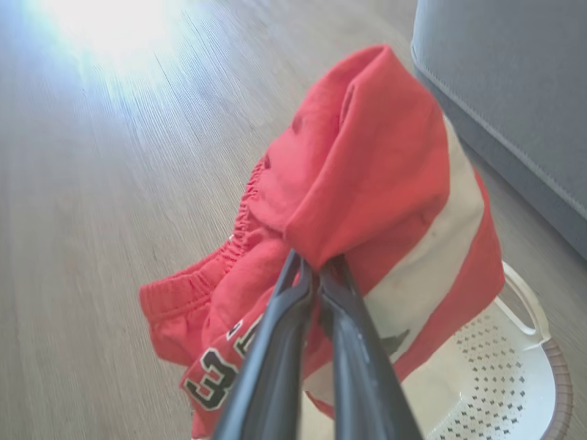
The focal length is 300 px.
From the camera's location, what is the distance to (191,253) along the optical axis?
50.9cm

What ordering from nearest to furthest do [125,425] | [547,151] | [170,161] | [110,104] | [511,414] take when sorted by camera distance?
[511,414], [547,151], [125,425], [170,161], [110,104]

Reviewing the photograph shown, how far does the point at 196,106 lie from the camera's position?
68.6 centimetres

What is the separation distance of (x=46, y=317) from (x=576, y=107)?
2.489ft

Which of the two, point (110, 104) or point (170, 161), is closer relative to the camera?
point (170, 161)

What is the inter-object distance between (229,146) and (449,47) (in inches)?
16.59

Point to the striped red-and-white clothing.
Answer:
[376,171]

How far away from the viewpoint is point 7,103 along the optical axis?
78.1 cm

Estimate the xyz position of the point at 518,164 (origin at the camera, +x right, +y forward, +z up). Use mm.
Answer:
(300, 367, 74)

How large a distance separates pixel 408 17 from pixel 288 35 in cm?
33.7

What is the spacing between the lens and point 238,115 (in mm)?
657

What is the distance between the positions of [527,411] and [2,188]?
0.917 m

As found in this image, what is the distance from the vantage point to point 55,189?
2.030 ft

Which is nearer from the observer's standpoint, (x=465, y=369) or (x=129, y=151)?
(x=465, y=369)

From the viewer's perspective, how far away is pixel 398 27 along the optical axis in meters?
0.767

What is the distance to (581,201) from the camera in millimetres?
306

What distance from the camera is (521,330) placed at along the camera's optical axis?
0.820ft

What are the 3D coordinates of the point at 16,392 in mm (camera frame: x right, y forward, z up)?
(-390, 445, -244)
